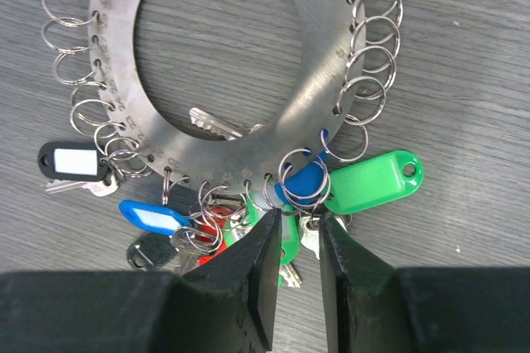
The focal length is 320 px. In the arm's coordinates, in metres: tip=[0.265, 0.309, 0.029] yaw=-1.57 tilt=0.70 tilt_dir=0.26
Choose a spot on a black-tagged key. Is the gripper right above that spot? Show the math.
Black-tagged key: pixel (69, 159)
Going straight down, the gripper lands at: (301, 215)
Error right in the picture ~ -0.136 m
Error up in the picture ~ 0.023 m
Picture right, in the arm's axes = (cos(yaw), sin(yaw)) = (cos(-1.57), sin(-1.57)) = (0.001, -1.000)
Picture up, in the arm's axes = (-sin(yaw), cos(yaw)) = (1.000, 0.001)
Move = error right * picture right + error up * picture up = -0.136 * (0.001, -1.000) + 0.023 * (1.000, 0.001) = (0.023, 0.136) m
Goal = tip + move = (0.265, 0.309) + (0.023, 0.136) = (0.288, 0.445) m
Distance to move = sqrt(0.023**2 + 0.136**2) = 0.138 m
Lined up (within 0.02 m)? 0.138 >= 0.02, so no
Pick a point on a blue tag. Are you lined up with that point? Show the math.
Blue tag: pixel (154, 218)
Going straight down, the gripper lands at: (301, 215)
Error right in the picture ~ -0.080 m
Error up in the picture ~ -0.006 m
Picture right, in the arm's axes = (cos(yaw), sin(yaw)) = (cos(-1.57), sin(-1.57)) = (0.001, -1.000)
Picture up, in the arm's axes = (-sin(yaw), cos(yaw)) = (1.000, 0.001)
Move = error right * picture right + error up * picture up = -0.080 * (0.001, -1.000) + (-0.006) * (1.000, 0.001) = (-0.006, 0.080) m
Goal = tip + move = (0.265, 0.309) + (-0.006, 0.080) = (0.259, 0.389) m
Distance to move = sqrt((-0.006)**2 + 0.080**2) = 0.080 m
Lined up (within 0.02 m)? 0.080 >= 0.02, so no
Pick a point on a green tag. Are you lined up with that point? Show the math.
Green tag: pixel (370, 183)
Going straight down, the gripper lands at: (301, 215)
Error right in the picture ~ 0.032 m
Error up in the picture ~ 0.017 m
Picture right, in the arm's axes = (cos(yaw), sin(yaw)) = (cos(-1.57), sin(-1.57)) = (0.001, -1.000)
Picture up, in the arm's axes = (-sin(yaw), cos(yaw)) = (1.000, 0.001)
Move = error right * picture right + error up * picture up = 0.032 * (0.001, -1.000) + 0.017 * (1.000, 0.001) = (0.017, -0.032) m
Goal = tip + move = (0.265, 0.309) + (0.017, -0.032) = (0.282, 0.277) m
Distance to move = sqrt(0.017**2 + (-0.032)**2) = 0.036 m
Lined up (within 0.02 m)? 0.036 >= 0.02, so no
